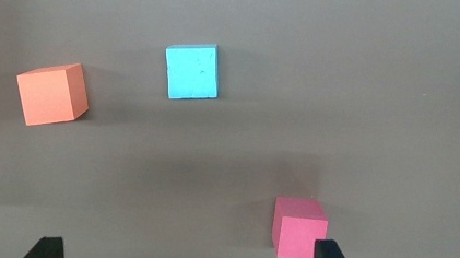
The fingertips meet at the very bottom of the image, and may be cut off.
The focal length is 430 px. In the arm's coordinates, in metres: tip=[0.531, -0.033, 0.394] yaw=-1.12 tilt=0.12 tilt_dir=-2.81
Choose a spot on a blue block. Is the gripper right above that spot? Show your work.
Blue block: at (193, 79)
Where the gripper would land: (212, 82)
Error right in the picture ≈ -0.022 m
Error up in the picture ≈ 0.005 m
Picture right, in the arm's axes = (cos(yaw), sin(yaw)) = (cos(-1.12), sin(-1.12)) = (0.436, -0.900)
Picture up, in the arm's axes = (-sin(yaw), cos(yaw)) = (0.900, 0.436)
Move = error right × picture right + error up × picture up = -0.022 × (0.436, -0.900) + 0.005 × (0.900, 0.436) = (-0.005, 0.022) m
New position = tip + move = (0.531, -0.033) + (-0.005, 0.022) = (0.526, -0.011) m
Length of the move = √((-0.005)² + 0.022²) = 0.023 m
Lined up (within 0.02 m)? 0.023 ≥ 0.02, so no
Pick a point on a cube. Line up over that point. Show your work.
Cube: at (52, 92)
Where the gripper would land: (212, 82)
Error right in the picture ≈ -0.190 m
Error up in the picture ≈ -0.008 m
Picture right, in the arm's axes = (cos(yaw), sin(yaw)) = (cos(-1.12), sin(-1.12)) = (0.436, -0.900)
Picture up, in the arm's axes = (-sin(yaw), cos(yaw)) = (0.900, 0.436)
Move = error right × picture right + error up × picture up = -0.190 × (0.436, -0.900) + (-0.008) × (0.900, 0.436) = (-0.090, 0.168) m
New position = tip + move = (0.531, -0.033) + (-0.090, 0.168) = (0.441, 0.135) m
Length of the move = √((-0.090)² + 0.168²) = 0.191 m
Already lined up (within 0.02 m)? 0.191 ≥ 0.02, so no
